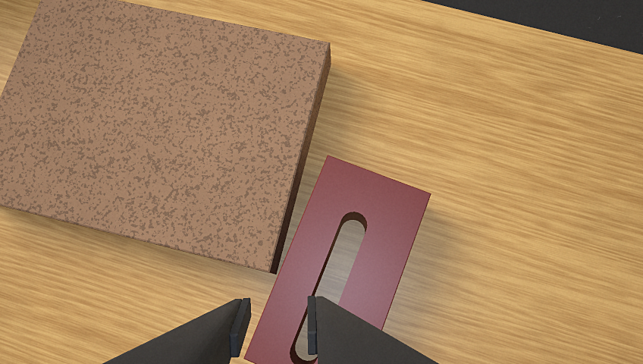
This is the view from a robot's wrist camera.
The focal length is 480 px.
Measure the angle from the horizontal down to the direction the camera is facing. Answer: about 77 deg
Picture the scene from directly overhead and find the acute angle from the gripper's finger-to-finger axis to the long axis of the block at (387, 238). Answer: about 66 deg
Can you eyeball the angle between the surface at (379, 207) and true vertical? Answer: about 90 deg
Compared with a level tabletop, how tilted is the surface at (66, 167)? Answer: about 0 deg
